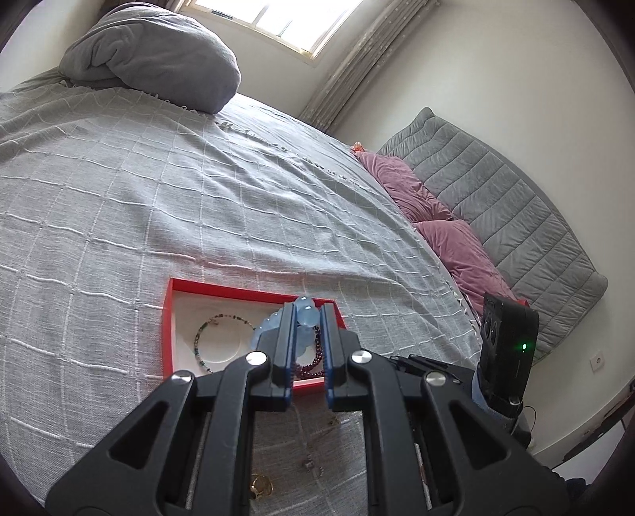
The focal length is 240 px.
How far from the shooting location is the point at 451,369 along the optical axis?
179 mm

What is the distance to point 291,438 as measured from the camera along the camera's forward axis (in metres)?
0.179

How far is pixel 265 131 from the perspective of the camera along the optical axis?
0.806 m

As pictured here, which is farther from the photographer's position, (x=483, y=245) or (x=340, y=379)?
(x=483, y=245)

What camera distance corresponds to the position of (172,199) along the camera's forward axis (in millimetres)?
308

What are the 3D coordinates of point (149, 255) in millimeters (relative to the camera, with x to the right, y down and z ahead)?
(-175, 6, 230)

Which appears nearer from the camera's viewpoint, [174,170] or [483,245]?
[174,170]

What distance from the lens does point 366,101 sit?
2.140 meters

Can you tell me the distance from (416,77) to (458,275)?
1.917 metres

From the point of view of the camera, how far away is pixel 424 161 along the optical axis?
1412 millimetres

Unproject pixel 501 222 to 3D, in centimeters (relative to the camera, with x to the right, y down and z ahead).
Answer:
(101.5, -14.0, 97.5)

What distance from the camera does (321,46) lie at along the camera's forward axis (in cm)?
176.3

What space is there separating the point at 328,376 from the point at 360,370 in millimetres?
11

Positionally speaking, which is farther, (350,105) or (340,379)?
(350,105)

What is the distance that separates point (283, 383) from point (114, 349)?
175 mm

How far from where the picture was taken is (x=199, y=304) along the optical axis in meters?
0.187

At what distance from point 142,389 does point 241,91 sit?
7.903 ft

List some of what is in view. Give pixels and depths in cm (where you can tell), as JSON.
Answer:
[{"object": "grey quilted headboard", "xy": [516, 222], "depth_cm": 91.5}, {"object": "pale blue bead bracelet", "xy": [306, 318]}, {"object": "grey pillow", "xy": [155, 56]}, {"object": "dark red bead strand", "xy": [308, 367]}, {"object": "gold ring", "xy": [262, 484]}, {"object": "thin multicoloured bead bracelet", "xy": [201, 349]}]
